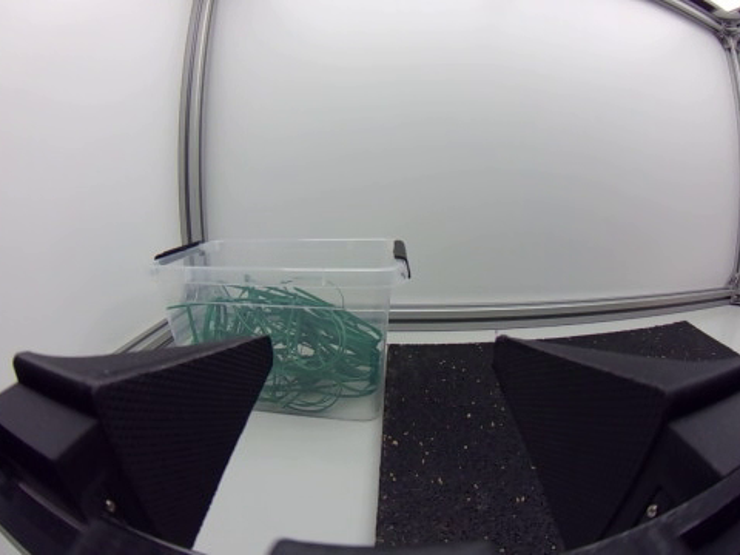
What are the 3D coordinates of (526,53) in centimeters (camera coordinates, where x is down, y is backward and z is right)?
(-41.8, -51.1, 29.4)

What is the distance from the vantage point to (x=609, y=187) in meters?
0.561

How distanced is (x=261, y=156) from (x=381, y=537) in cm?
61.1

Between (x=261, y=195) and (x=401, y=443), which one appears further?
(x=261, y=195)

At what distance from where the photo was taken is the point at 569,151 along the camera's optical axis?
55.3cm

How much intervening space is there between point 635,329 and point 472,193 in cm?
41.6

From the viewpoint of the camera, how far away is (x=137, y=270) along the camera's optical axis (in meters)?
0.476

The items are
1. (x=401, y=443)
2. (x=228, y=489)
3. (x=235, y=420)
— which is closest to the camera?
(x=235, y=420)

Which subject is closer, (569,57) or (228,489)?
(228,489)

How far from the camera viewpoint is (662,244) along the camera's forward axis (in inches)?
22.67

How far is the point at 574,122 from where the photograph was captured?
21.14 inches

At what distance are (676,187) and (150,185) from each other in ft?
3.480

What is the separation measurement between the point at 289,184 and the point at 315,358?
38.1 centimetres

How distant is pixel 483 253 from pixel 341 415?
1.306ft

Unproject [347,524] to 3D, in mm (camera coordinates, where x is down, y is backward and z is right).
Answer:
(193, -222, -19)

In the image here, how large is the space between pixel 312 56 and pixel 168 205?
0.383m

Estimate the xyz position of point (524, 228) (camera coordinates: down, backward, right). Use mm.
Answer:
(-87, -598, 286)

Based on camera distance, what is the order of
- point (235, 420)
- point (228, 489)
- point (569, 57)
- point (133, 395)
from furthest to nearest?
point (569, 57)
point (228, 489)
point (235, 420)
point (133, 395)

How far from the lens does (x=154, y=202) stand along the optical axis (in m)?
0.512

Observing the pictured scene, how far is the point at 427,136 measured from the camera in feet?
1.875

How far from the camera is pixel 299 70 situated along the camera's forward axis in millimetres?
555

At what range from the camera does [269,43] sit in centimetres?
54.4

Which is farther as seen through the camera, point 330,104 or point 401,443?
point 330,104
